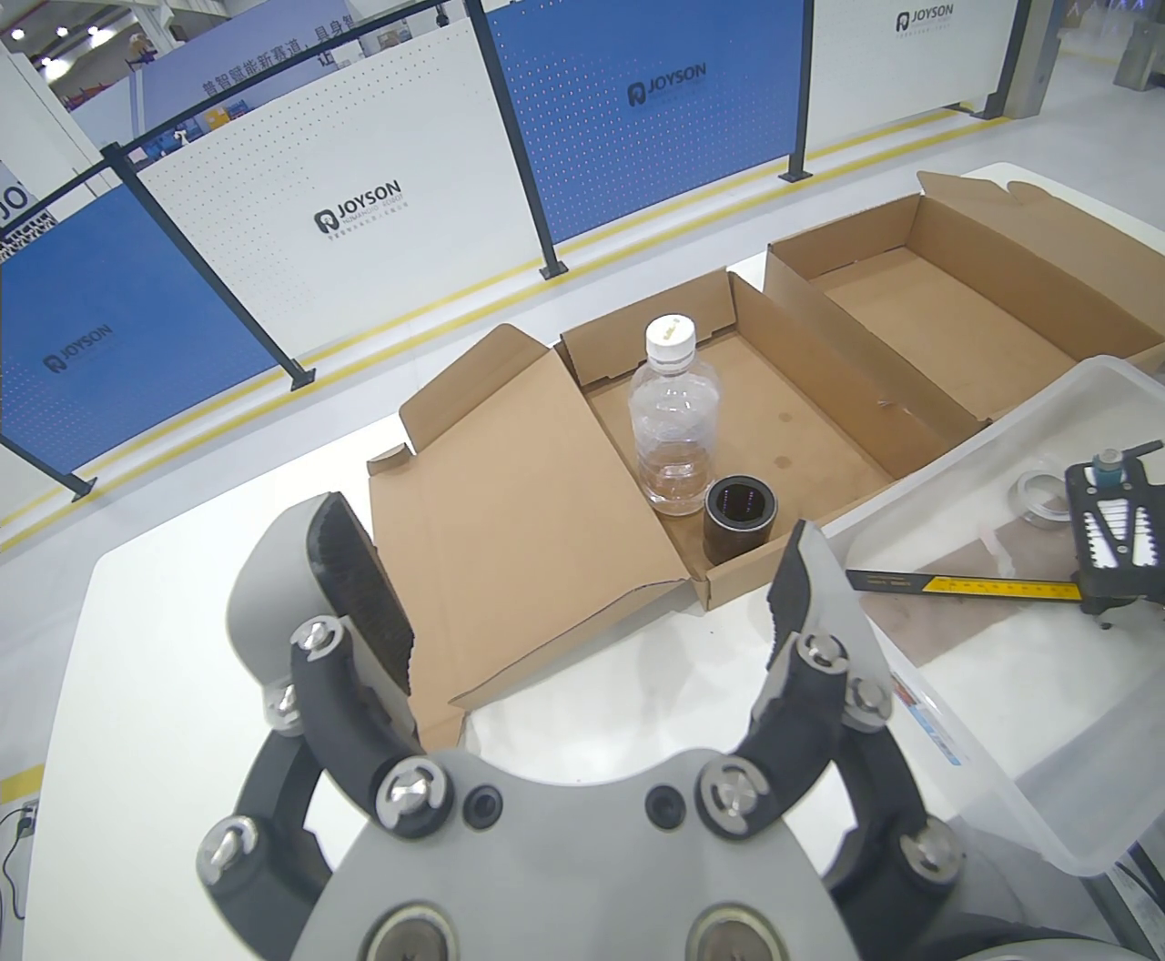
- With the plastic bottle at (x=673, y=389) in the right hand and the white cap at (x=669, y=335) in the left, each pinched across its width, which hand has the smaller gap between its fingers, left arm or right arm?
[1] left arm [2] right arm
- 1
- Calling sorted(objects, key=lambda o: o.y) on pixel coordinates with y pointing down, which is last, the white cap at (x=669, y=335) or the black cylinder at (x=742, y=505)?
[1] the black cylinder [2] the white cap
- 1
